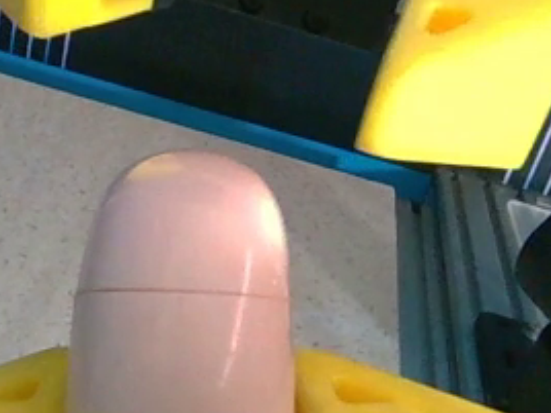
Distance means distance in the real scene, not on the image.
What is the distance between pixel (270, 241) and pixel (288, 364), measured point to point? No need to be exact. 1cm
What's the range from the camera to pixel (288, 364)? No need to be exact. 7cm
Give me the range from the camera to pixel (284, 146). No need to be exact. 75cm
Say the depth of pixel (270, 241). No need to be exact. 7cm
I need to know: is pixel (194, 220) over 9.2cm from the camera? no
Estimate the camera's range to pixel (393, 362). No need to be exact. 51cm
